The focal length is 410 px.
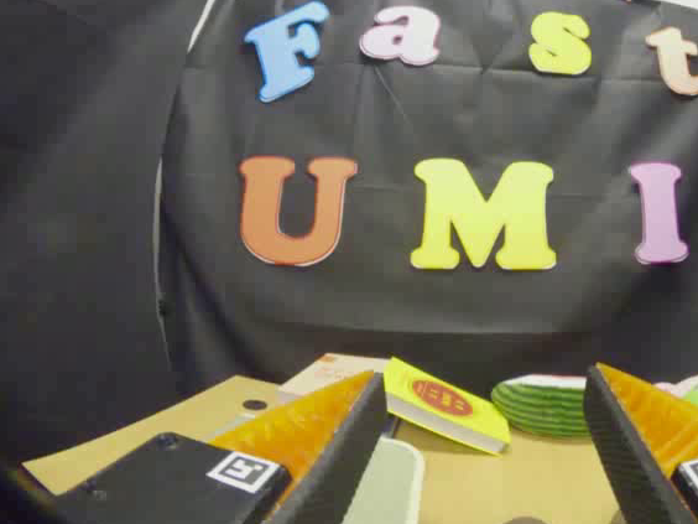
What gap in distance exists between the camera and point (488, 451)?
605 mm

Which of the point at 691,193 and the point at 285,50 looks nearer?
the point at 691,193

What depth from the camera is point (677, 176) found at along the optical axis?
815 millimetres

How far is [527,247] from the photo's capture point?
947mm

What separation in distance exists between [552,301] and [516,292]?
9.6 centimetres

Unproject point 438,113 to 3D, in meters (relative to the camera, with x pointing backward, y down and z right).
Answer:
(-1.013, -0.461, 0.225)

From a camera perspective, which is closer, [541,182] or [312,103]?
[541,182]

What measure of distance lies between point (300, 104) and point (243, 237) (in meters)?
0.465

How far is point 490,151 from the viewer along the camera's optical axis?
38.59 inches

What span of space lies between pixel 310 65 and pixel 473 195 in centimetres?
69.0

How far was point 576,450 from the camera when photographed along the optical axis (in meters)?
0.562

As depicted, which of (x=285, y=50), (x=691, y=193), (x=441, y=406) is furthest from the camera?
(x=285, y=50)

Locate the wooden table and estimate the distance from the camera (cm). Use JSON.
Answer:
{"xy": [473, 501], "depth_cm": 47.9}

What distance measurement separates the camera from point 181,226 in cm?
116.8

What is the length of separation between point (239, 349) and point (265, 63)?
3.263ft

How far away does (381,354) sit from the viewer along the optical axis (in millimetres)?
1027

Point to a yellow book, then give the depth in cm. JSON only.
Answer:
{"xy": [448, 404], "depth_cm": 67.5}

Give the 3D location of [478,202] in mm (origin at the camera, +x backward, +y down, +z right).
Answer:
(-984, -173, 326)

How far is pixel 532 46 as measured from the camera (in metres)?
0.938
